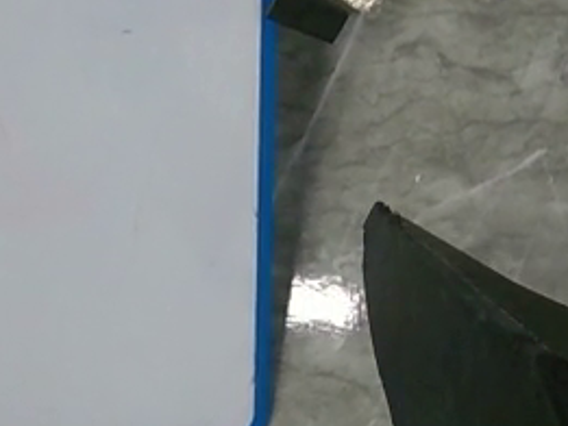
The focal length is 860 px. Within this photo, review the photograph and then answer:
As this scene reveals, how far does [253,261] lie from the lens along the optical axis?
350 mm

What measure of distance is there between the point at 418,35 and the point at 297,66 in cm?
5.1

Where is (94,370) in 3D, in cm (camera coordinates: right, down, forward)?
(-7.9, 6.6, 35.8)

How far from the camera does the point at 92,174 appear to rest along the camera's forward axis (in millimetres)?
325

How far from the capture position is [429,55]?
1.132 ft

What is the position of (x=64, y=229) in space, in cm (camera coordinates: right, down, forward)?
(-8.7, 0.7, 33.2)

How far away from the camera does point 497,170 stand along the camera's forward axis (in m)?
0.35

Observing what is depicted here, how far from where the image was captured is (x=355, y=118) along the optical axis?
357 millimetres

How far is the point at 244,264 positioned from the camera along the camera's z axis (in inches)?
13.76

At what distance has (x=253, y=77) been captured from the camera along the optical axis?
1.049 ft

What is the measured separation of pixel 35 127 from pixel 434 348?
9.11 inches

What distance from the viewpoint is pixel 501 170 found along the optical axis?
345 millimetres

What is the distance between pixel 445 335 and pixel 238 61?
0.22 meters

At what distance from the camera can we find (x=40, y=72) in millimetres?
306

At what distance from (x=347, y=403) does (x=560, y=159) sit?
132 millimetres

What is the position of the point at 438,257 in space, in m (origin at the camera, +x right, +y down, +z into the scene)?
(0.020, 0.006, 0.122)

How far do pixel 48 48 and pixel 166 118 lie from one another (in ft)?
0.17

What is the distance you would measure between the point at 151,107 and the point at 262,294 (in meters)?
0.09
